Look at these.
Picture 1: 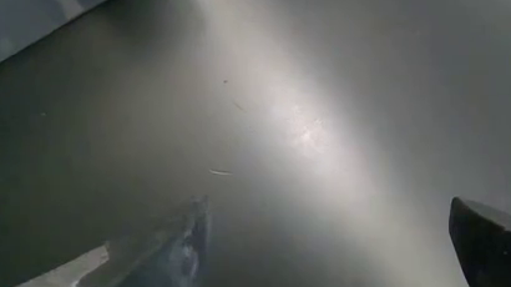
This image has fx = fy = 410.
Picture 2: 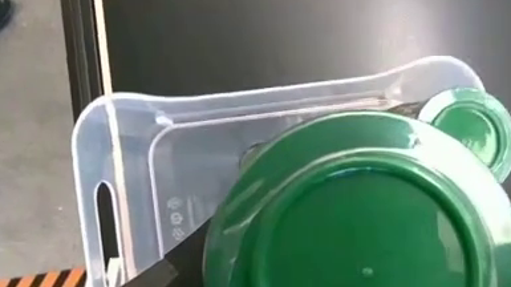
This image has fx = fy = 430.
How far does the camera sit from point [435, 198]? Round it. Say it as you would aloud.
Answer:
Six centimetres.
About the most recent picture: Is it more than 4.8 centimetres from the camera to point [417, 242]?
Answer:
Yep.
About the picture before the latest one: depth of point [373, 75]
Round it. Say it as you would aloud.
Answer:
Twenty-three centimetres.
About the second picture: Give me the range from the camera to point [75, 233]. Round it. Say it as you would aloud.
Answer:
One hundred thirteen centimetres.
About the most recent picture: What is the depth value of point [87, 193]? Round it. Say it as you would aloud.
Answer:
Twenty-two centimetres.
